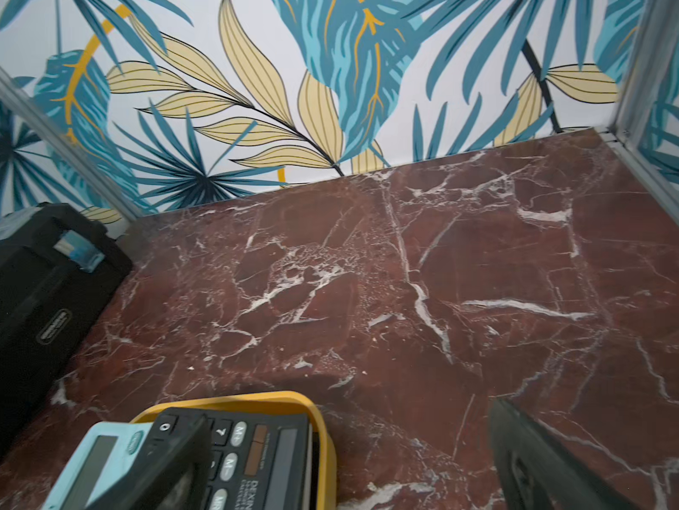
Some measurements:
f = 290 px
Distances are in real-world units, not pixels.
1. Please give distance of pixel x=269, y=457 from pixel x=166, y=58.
26.6 inches.
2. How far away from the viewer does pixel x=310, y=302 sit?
17.2 inches.
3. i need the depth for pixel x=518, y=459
3.1 inches.
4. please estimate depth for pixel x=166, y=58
22.5 inches.
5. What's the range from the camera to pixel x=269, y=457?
9.1 inches.
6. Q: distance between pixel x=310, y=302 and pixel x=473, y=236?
10.2 inches.
